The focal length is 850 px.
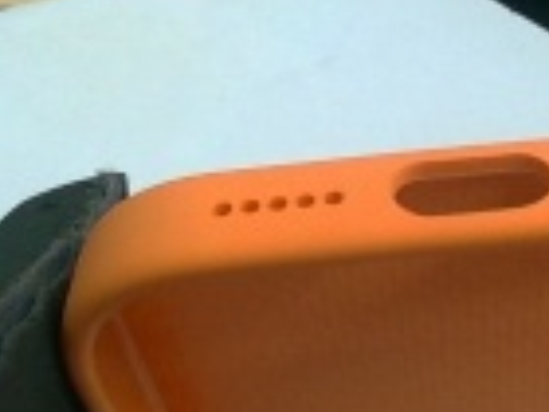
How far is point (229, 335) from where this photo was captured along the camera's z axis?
7.8 cm

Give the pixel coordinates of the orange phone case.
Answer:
[480,390]

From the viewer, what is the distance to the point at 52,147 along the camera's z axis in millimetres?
340

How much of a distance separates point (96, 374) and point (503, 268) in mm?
36

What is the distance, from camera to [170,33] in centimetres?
41.4

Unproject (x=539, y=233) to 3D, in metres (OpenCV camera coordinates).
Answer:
(0.021, 0.002, 0.066)

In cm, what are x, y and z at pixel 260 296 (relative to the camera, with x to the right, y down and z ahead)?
(-0.1, 0.8, 7.5)

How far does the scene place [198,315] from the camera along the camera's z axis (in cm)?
7.7

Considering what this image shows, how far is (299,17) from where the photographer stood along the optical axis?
0.448 meters

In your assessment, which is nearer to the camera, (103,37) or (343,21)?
(103,37)

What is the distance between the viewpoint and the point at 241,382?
82 millimetres

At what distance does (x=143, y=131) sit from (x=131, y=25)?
0.081 metres

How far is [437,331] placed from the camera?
0.076 meters

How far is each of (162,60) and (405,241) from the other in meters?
0.340

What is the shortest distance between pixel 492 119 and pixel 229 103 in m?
0.128

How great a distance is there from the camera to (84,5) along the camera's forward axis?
0.421 m
